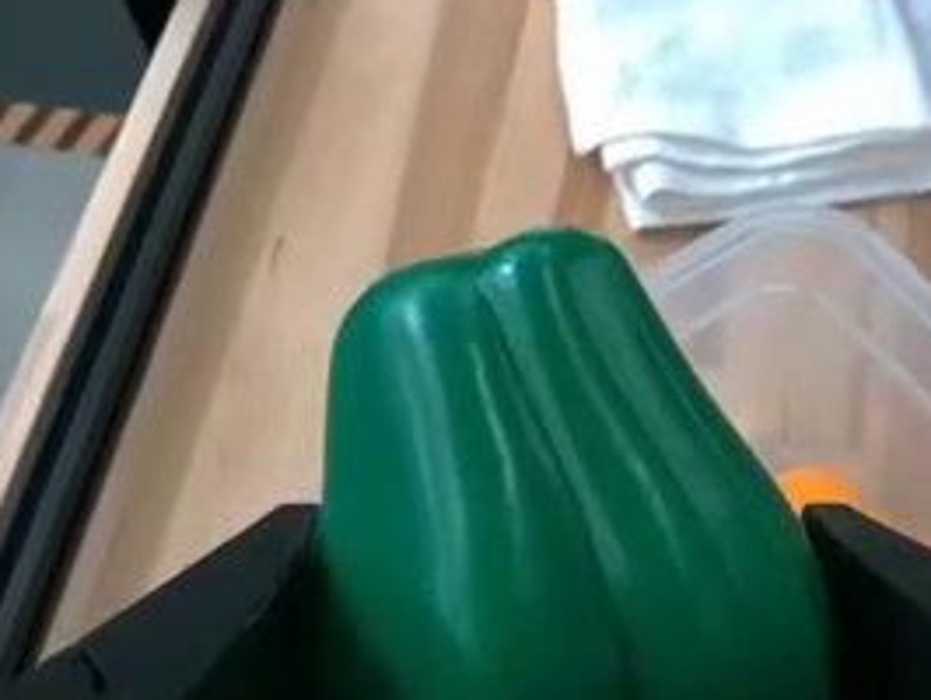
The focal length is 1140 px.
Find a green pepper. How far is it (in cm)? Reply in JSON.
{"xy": [575, 614], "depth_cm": 8.5}
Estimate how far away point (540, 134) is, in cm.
41.1
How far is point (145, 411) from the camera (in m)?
0.370
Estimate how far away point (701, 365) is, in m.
0.362
